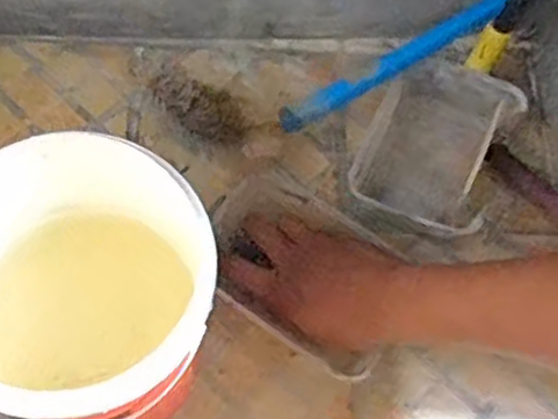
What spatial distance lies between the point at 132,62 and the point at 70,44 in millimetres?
65

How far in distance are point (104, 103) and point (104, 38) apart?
0.068 metres

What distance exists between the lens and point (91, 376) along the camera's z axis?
57.6cm

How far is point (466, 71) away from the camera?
28.38 inches

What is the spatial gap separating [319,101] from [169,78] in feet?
0.482

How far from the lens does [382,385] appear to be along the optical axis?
2.105 ft

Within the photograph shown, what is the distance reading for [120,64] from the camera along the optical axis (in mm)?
754

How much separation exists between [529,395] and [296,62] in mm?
369

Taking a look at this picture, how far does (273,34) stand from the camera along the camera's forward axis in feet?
2.523

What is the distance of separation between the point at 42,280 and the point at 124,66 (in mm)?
272

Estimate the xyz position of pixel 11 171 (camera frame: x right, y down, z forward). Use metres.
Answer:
(-0.181, -0.026, 0.509)

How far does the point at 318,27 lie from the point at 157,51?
0.534 ft

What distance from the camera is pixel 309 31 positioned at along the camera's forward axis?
77.4cm

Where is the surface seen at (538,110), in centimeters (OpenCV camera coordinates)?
(25.0, -9.6, 76.8)

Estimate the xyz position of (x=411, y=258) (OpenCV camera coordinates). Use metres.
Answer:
(0.115, 0.043, 0.695)

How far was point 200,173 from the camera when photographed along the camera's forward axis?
2.324 feet

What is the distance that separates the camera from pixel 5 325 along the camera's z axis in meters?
0.549

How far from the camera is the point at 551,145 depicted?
29.32 inches
